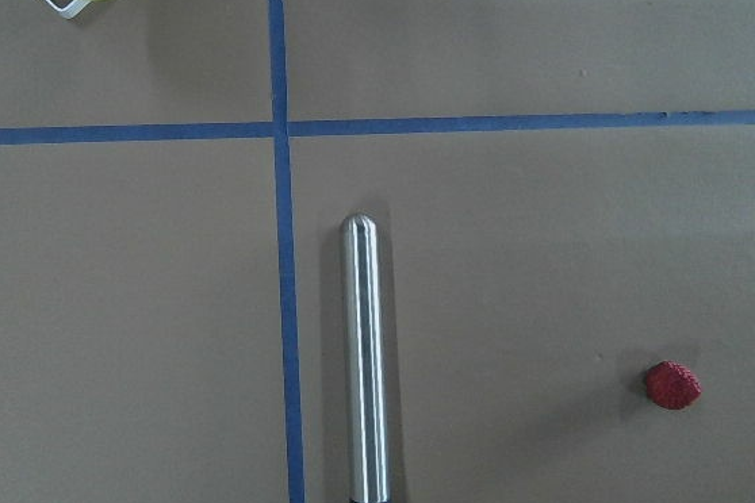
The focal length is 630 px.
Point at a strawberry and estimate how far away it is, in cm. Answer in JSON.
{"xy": [673, 387], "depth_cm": 40.2}
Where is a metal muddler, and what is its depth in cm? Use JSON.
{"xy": [361, 368], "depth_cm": 39.0}
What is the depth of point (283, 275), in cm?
39.8
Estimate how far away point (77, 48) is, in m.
0.39
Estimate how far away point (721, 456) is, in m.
0.43
